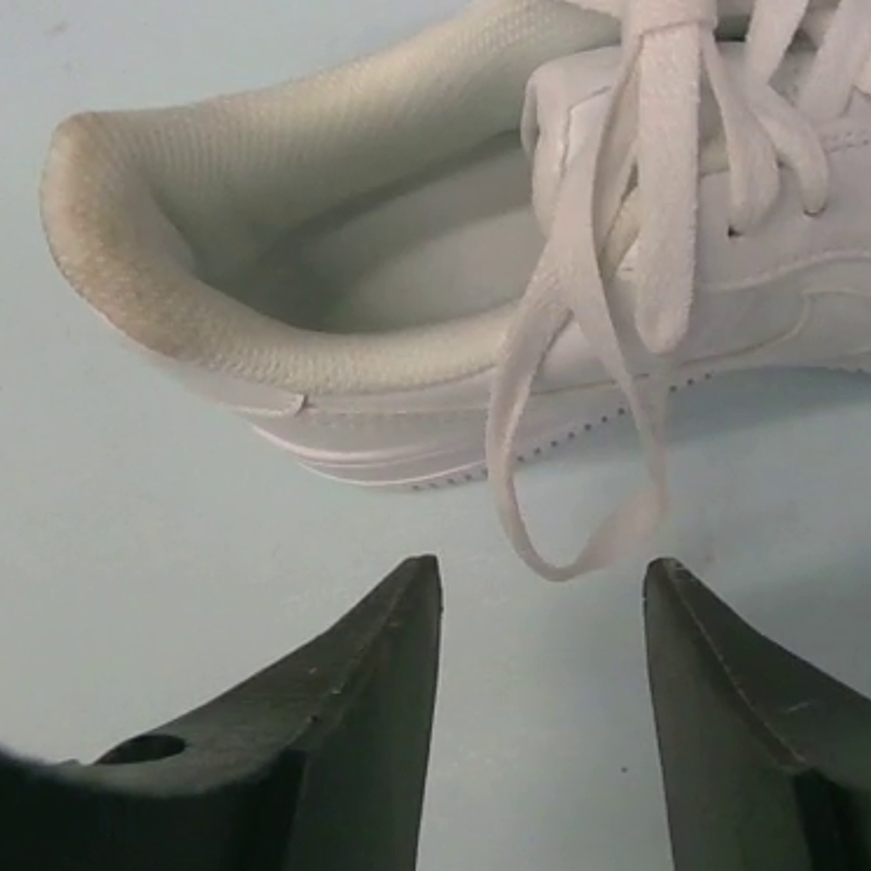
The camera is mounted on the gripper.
Sliding the camera sideways to centre the shoe located at (673, 164), which way should it move, left or right?
Options: right | left
right
If someone blew on the shoe located at (673, 164) from the side facing the middle of the photo, which way would it drift in the image, right or left?
Options: right | left
right
